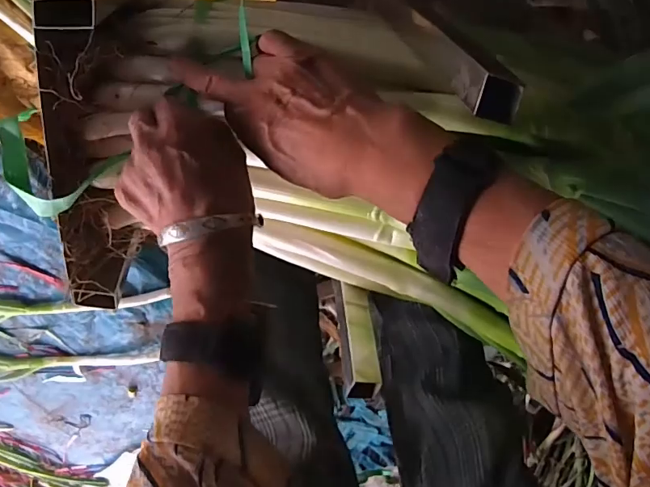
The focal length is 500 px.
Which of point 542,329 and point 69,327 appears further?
point 69,327

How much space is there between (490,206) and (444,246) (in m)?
0.03

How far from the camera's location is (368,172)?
25.3 centimetres

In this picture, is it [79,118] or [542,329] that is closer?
[542,329]

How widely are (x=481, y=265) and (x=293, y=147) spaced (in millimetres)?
124

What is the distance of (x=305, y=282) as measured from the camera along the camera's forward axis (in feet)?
2.25

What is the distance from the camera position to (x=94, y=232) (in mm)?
369

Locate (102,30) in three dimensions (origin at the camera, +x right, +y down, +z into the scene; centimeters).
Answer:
(-14.3, -14.6, 28.9)

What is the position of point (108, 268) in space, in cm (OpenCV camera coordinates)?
(-18.5, 2.1, 39.8)

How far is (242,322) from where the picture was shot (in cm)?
27.8

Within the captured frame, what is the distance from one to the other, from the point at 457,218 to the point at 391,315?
0.43m

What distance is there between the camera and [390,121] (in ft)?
0.82

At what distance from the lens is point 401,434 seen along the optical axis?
524mm

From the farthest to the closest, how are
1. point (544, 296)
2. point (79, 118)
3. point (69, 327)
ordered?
point (69, 327) → point (79, 118) → point (544, 296)

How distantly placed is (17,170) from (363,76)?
25.6cm

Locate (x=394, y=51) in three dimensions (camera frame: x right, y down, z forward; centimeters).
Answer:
(5.3, -13.2, 32.7)

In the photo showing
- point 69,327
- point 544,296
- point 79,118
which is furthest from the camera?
point 69,327

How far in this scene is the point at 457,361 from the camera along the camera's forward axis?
0.53 meters

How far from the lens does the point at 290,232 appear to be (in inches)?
16.05

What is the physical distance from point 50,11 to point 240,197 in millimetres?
166

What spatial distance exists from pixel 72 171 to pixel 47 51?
3.87 inches

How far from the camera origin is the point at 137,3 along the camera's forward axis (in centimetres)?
32.9
